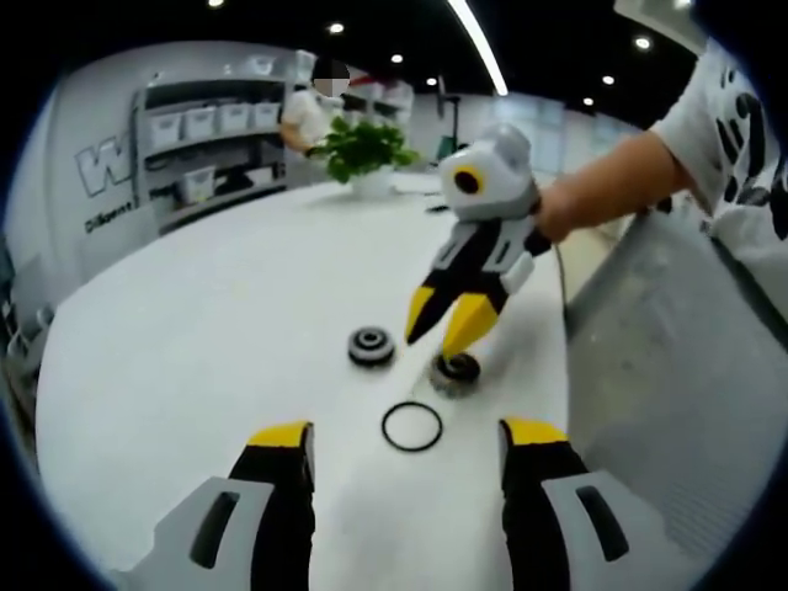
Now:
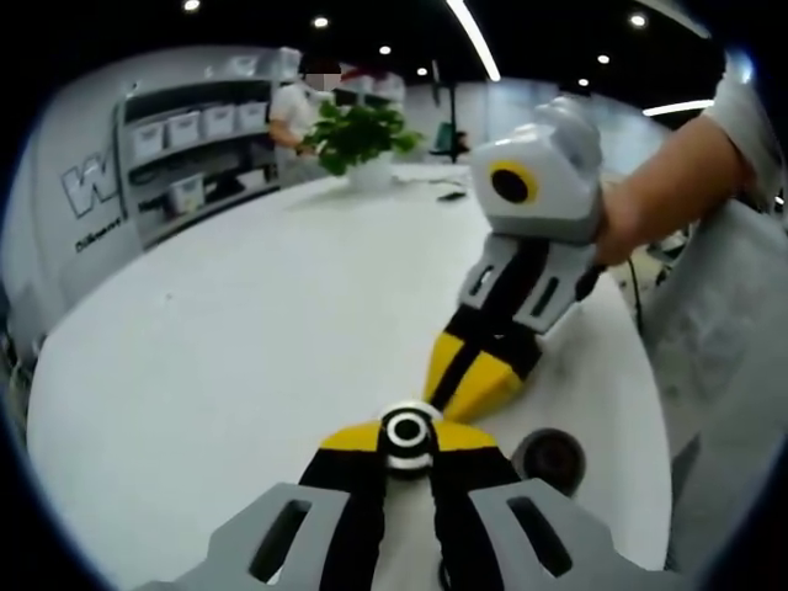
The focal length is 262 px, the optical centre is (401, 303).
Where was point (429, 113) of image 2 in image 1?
[432, 126]
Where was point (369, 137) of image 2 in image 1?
[372, 152]
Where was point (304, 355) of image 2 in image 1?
[313, 308]
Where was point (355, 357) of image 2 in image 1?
[346, 310]
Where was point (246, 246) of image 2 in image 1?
[264, 238]
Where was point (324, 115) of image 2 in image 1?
[334, 128]
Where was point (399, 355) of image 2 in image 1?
[375, 311]
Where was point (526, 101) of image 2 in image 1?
[531, 117]
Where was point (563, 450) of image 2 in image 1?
[464, 361]
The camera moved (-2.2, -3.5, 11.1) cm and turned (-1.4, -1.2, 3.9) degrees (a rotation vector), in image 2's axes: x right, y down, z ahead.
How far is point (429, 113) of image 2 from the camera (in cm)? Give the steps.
In image 1: (432, 126)
Lens distortion: too large to triangulate
Depth by eye ~ 416.7 cm
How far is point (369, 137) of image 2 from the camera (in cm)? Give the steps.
In image 1: (372, 152)
Lens distortion: too large to triangulate
Depth by eye ~ 62.5 cm
